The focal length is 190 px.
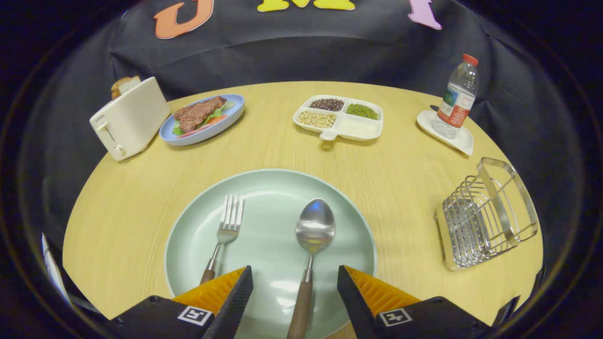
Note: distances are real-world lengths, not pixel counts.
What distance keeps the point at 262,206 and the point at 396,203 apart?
6.23 inches

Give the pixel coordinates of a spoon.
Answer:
(310, 248)

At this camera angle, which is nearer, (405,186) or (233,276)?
(233,276)

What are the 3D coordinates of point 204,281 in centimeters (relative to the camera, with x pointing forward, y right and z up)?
(11.3, -8.2, -10.4)

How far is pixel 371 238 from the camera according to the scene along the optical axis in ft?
0.482

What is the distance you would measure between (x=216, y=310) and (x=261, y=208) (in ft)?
0.460

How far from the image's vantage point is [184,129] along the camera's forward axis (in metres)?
0.318

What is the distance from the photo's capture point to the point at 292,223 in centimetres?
18.5

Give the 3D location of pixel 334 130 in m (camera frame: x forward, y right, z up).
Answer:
(0.289, 0.051, 0.072)

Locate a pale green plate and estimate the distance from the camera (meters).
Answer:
(269, 190), 0.215 meters

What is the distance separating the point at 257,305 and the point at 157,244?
15.0cm

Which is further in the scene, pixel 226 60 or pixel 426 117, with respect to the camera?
pixel 226 60

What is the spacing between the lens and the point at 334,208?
0.188m

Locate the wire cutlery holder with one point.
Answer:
[485,215]

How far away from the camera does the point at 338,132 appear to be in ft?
0.917

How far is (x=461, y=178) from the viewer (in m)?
0.229

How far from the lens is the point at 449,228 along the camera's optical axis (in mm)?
145

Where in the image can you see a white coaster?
(429, 124)

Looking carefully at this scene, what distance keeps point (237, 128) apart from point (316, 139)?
0.155 meters

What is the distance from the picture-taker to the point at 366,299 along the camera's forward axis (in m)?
0.077

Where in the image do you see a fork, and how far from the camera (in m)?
[225,229], 0.176 m

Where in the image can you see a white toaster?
[128,118]

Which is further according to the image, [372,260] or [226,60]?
[226,60]
